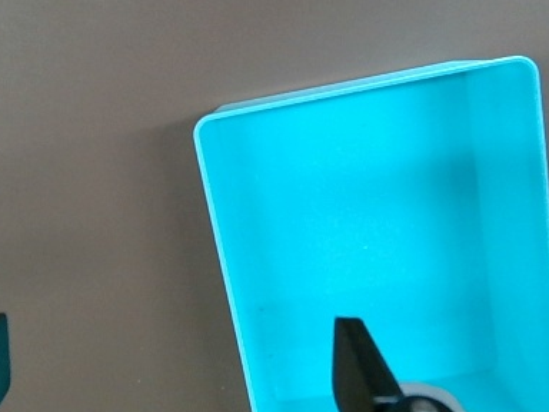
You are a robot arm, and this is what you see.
how far ahead along the gripper direction is the turquoise bin seen at [382, 200]
Reply in plain English. -> In the gripper's forward direction, the gap from the tips to the turquoise bin seen at [382, 200] measures 33.1 centimeters.
How far must I translate sideways so my jaws align with the turquoise bin seen at [382, 200]? Reply in plain English. -> For the fingers to line up with the turquoise bin seen at [382, 200], the hand should shift 16.8 centimeters to the right.
